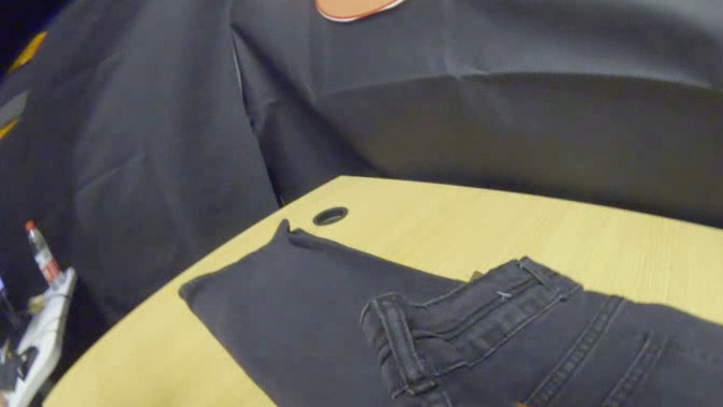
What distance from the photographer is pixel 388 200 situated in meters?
0.545

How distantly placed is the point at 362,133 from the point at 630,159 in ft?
1.533

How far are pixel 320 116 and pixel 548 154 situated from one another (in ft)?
1.470

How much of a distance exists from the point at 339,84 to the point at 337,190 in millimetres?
232

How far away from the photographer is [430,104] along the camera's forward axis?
528 mm

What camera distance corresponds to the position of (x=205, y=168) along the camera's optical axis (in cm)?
88.7

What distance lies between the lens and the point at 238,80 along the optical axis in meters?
0.722

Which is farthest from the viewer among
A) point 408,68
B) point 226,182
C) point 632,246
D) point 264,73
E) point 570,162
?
point 226,182

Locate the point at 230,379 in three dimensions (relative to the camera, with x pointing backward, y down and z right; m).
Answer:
(-0.267, 0.171, -0.135)

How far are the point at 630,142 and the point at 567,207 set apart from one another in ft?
0.446

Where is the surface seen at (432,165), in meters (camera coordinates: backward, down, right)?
(-0.596, -0.077, 0.122)

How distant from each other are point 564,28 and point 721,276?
388 mm

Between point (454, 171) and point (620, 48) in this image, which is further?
point (454, 171)

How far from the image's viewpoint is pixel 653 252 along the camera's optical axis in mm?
265

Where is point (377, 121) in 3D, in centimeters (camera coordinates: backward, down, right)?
(-62.3, -17.0, 2.2)

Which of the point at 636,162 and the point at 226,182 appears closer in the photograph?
the point at 636,162

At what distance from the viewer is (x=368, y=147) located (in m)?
0.669

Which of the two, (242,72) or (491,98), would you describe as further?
(242,72)

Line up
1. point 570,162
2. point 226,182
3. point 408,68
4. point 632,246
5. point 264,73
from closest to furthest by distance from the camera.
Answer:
point 632,246 → point 570,162 → point 408,68 → point 264,73 → point 226,182

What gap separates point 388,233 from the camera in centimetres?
44.0

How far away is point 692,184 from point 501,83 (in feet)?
1.000

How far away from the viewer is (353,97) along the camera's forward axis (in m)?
0.628

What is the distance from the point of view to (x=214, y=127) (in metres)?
0.811
